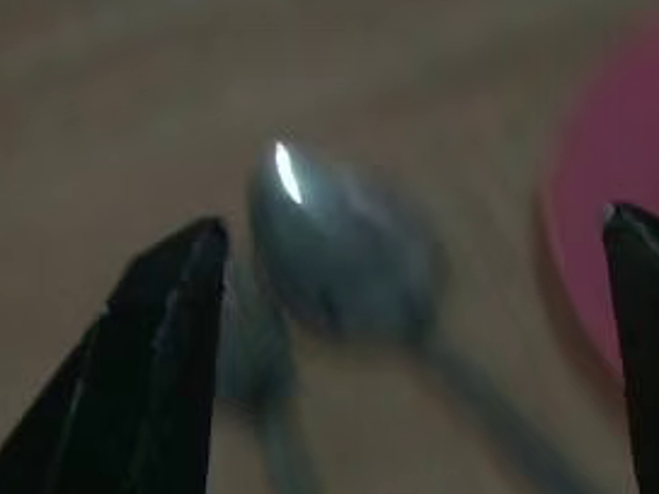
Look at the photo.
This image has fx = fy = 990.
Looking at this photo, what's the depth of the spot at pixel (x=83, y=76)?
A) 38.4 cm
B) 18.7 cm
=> A) 38.4 cm
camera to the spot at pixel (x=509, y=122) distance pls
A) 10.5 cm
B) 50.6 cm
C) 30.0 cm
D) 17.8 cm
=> C) 30.0 cm
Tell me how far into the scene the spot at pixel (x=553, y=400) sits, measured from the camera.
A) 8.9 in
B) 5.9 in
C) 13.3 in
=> A) 8.9 in
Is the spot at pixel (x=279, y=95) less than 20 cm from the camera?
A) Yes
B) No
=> B) No
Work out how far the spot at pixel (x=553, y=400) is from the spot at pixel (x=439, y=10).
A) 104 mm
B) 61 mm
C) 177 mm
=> C) 177 mm
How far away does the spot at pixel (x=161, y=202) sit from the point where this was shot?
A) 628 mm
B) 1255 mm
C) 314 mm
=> C) 314 mm
